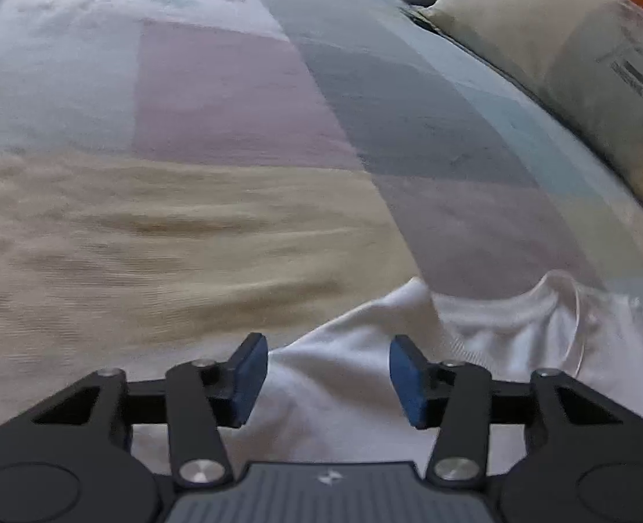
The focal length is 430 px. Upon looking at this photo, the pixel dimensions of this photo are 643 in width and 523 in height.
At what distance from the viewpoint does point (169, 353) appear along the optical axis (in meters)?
0.138

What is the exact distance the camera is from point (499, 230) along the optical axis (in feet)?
0.856

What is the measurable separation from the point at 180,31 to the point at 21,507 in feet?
0.956

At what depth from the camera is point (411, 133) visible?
287 mm

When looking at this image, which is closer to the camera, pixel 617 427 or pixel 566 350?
pixel 617 427

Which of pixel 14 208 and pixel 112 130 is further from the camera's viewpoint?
pixel 112 130

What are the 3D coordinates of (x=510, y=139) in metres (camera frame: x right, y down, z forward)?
(0.176, -0.111, 0.364)

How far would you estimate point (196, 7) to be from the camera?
0.286 m

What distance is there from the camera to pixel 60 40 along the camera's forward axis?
204 millimetres

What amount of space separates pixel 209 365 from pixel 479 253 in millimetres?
181

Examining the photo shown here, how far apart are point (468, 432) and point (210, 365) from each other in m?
0.061

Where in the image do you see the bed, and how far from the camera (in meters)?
[114,222], 0.158 meters

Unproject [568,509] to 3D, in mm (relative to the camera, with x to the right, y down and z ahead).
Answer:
(34, 35, 46)

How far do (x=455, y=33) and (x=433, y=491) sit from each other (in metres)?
0.634

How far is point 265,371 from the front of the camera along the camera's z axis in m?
0.129

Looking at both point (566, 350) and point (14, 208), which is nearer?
point (14, 208)

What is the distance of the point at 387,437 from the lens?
0.143 m

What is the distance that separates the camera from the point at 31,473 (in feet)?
0.169
